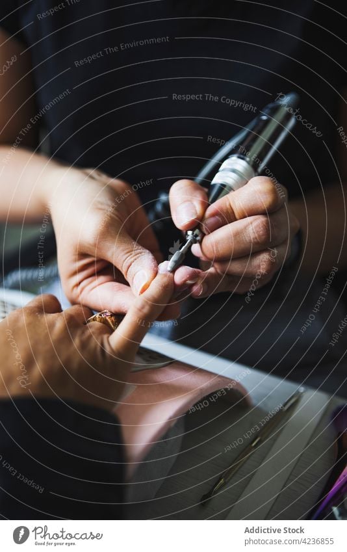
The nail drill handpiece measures 3 cm across.
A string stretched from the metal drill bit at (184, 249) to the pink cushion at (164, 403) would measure 9 cm.
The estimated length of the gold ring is 2 cm.
